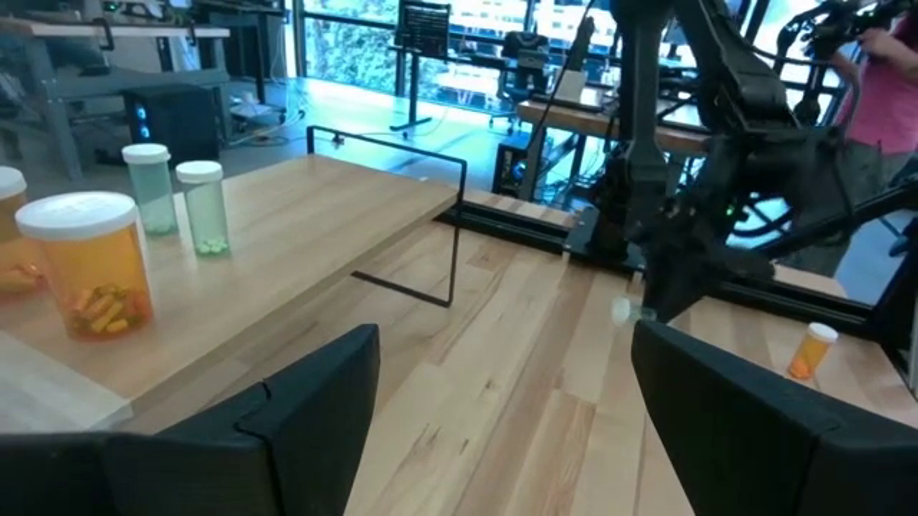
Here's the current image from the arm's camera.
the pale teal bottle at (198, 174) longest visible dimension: 0.064 m.
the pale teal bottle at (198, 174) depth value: 0.292 m.
